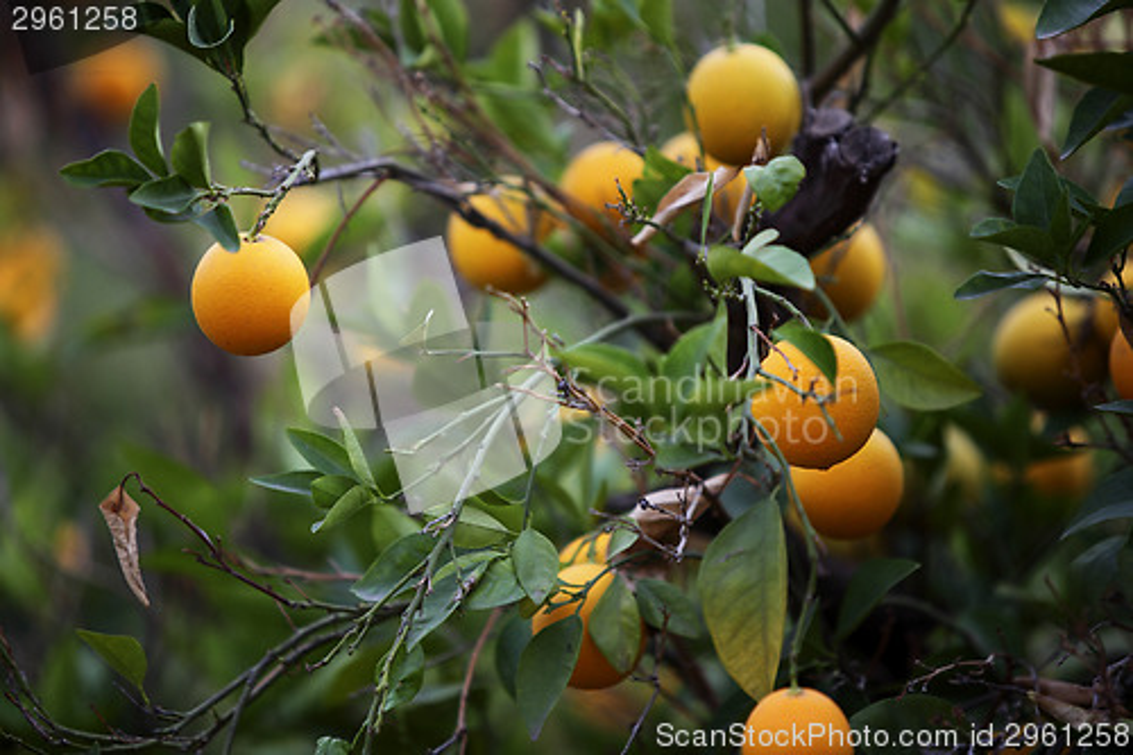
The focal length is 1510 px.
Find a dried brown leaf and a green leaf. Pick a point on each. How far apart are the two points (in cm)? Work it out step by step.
Dried brown leaf: pixel (125, 538), depth: about 89.8 cm
Green leaf: pixel (746, 597), depth: about 86.7 cm
Gap in the image plane: about 36.6 cm
Depth gap = 89.8 - 86.7 = 3.1 cm
Straight-line distance = sqrt(gap in the image plane^2 + depth gap^2) = sqrt(36.6^2 + 3.1^2) = 36.7 cm
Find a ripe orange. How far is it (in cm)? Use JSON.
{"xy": [807, 413], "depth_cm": 86.5}
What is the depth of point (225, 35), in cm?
90.8
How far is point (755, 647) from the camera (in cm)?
86.7
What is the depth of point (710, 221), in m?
1.103
